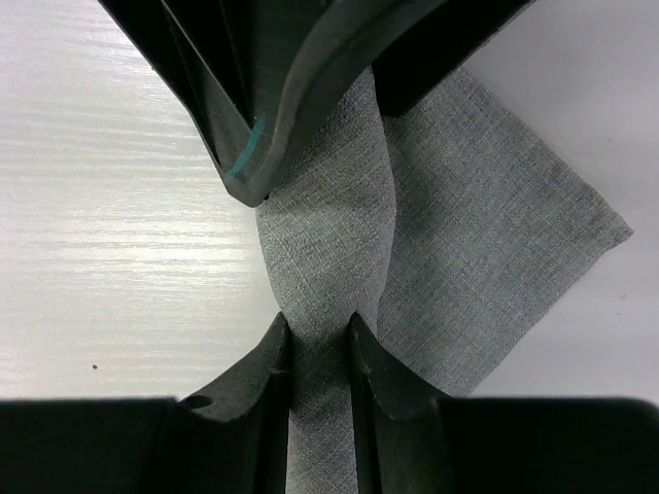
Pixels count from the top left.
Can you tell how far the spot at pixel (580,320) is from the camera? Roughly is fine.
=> 17 cm
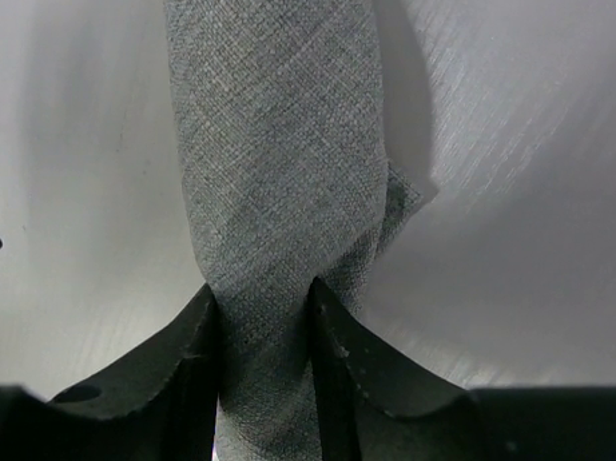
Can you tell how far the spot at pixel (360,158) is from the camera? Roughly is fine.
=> 12 cm
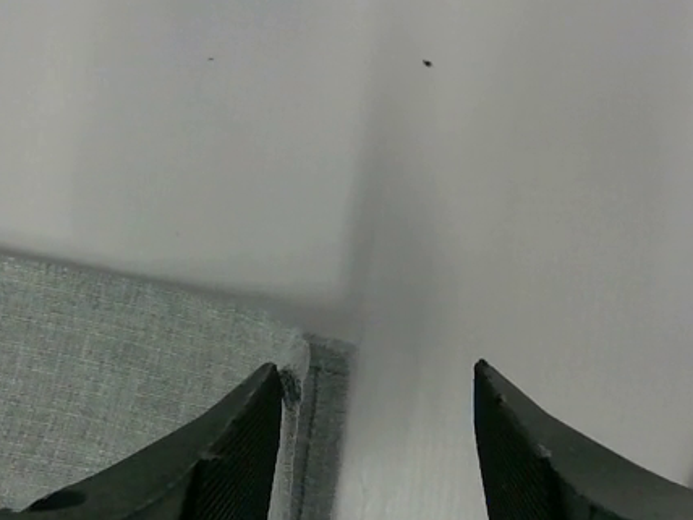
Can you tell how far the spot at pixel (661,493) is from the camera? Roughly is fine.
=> 7 cm
